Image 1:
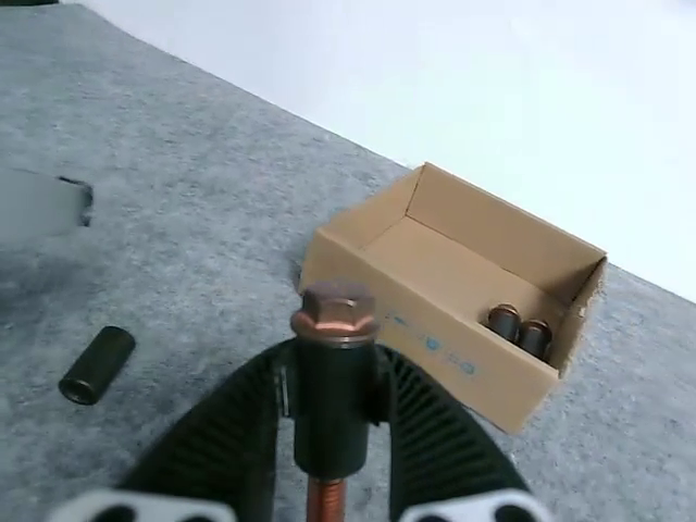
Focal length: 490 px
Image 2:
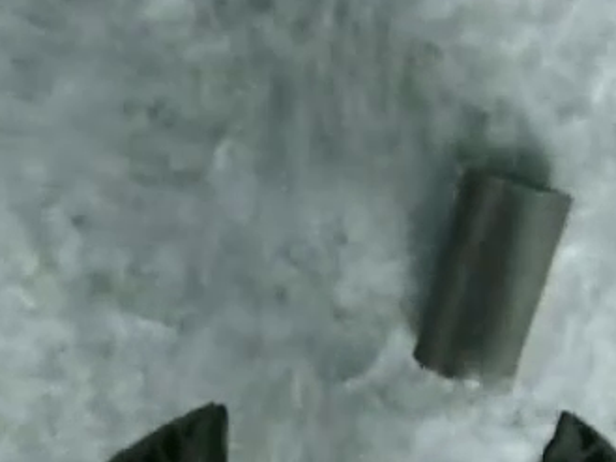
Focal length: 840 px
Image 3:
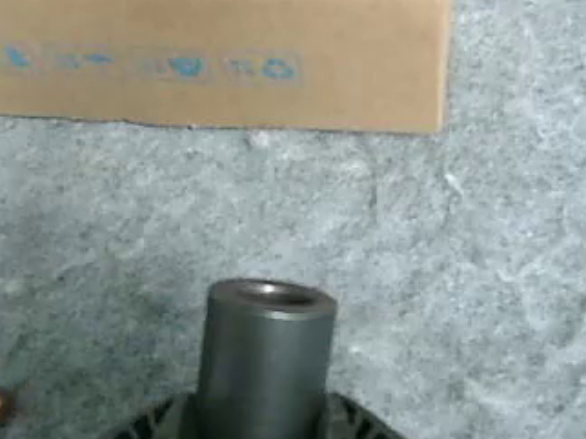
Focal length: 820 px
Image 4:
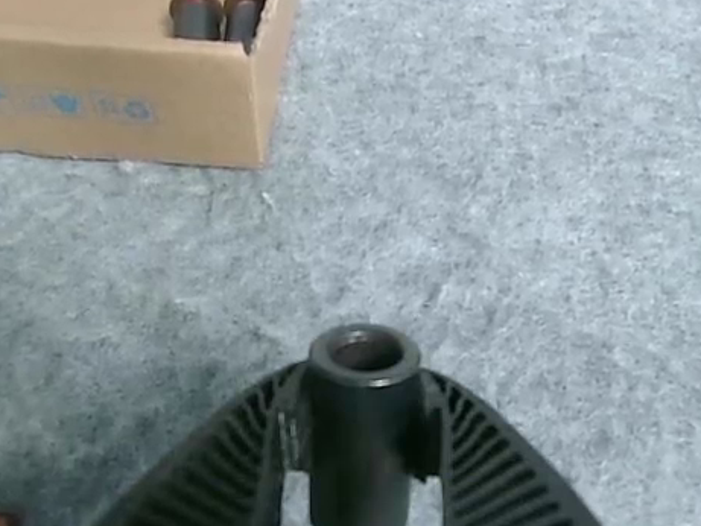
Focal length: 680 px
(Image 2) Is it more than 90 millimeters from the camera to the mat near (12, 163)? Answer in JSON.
{"answer": true}
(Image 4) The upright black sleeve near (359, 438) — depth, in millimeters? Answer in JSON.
{"answer_mm": 112}
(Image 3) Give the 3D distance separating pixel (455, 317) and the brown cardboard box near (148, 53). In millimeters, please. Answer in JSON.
{"answer_mm": 95}
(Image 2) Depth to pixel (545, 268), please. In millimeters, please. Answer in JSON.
{"answer_mm": 138}
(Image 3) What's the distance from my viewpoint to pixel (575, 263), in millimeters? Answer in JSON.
{"answer_mm": 186}
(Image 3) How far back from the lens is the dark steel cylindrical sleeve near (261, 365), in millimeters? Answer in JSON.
{"answer_mm": 118}
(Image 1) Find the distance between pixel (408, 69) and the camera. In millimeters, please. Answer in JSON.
{"answer_mm": 452}
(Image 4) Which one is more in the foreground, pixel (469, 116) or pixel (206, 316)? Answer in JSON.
{"answer": "pixel (206, 316)"}
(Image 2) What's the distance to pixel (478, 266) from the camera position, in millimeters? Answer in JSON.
{"answer_mm": 136}
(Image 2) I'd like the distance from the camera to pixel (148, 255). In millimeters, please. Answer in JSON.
{"answer_mm": 151}
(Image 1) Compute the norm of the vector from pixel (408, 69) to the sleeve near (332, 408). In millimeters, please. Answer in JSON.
{"answer_mm": 405}
